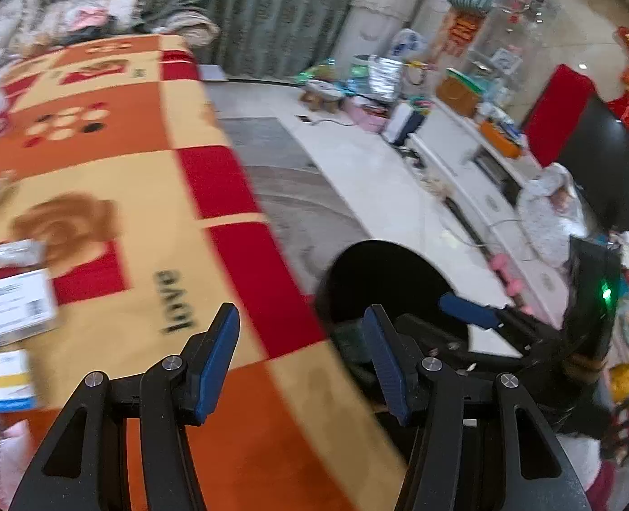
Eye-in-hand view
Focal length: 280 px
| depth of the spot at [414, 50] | 5 ft |
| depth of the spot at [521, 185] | 4 ft |
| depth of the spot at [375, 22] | 5 ft |
